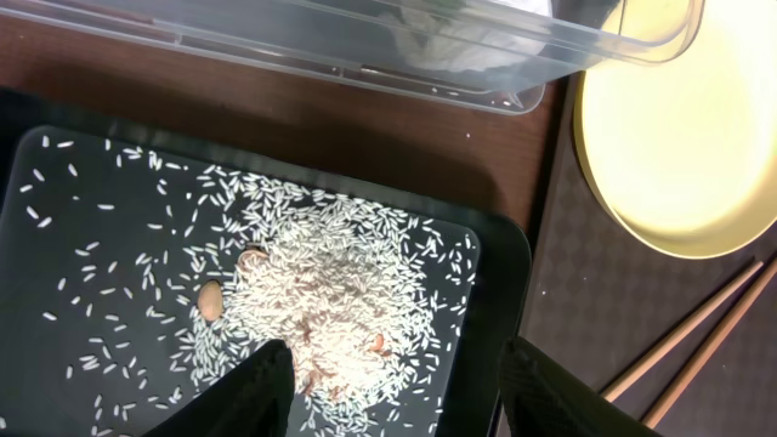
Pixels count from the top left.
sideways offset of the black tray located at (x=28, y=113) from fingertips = Left 164 mm.
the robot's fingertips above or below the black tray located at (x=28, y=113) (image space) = Below.
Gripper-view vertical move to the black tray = Up.
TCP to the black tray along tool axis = 109 mm.
